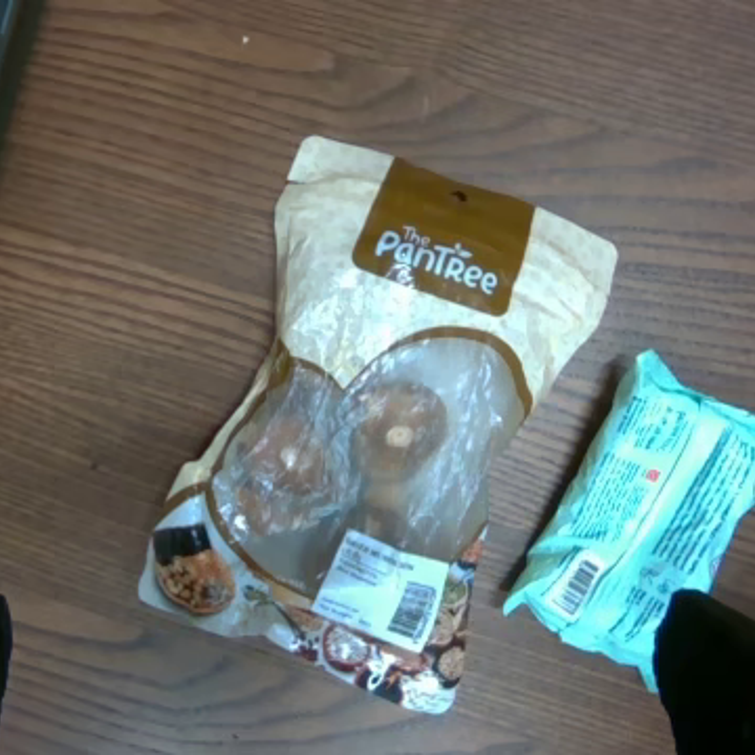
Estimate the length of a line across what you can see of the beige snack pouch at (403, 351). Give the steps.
Physical span: about 21.6 cm
Endpoints: (289, 648), (467, 186)
Span in the image = sqrt((467 - 289)^2 + (648 - 186)^2) = 495 px
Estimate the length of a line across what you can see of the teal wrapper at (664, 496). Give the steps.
Physical span: about 12.1 cm
Endpoints: (581, 649), (717, 401)
Span in the image = sqrt((717 - 581)^2 + (649 - 401)^2) = 283 px
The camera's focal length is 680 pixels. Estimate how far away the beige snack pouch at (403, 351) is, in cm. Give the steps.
Distance from the camera = focal length * physical span / span in the image = 680 * 21.6 / 495 = 29.7 cm
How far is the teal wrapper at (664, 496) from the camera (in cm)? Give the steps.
Distance from the camera = focal length * physical span / span in the image = 680 * 12.1 / 283 = 29.1 cm
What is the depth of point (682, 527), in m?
0.282
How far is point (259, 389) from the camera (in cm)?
29.2
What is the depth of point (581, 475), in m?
0.294
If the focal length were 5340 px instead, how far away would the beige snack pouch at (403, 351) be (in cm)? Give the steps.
Distance from the camera = focal length * physical span / span in the image = 5340 * 21.6 / 495 = 233.0 cm
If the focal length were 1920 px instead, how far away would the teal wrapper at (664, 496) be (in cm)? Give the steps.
Distance from the camera = focal length * physical span / span in the image = 1920 * 12.1 / 283 = 82.1 cm
